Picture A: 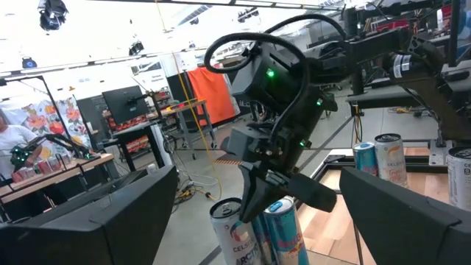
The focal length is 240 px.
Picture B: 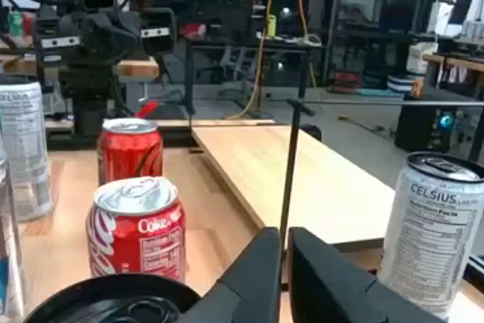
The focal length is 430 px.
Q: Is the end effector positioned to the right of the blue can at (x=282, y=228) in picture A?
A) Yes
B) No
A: B
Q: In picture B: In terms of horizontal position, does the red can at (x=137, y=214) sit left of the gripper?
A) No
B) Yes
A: B
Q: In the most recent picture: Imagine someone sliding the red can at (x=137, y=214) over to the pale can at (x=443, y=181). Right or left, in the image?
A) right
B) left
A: A
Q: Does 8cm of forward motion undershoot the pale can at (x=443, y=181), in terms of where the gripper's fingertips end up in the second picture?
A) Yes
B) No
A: A
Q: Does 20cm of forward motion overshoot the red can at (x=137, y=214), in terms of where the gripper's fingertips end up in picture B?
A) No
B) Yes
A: B
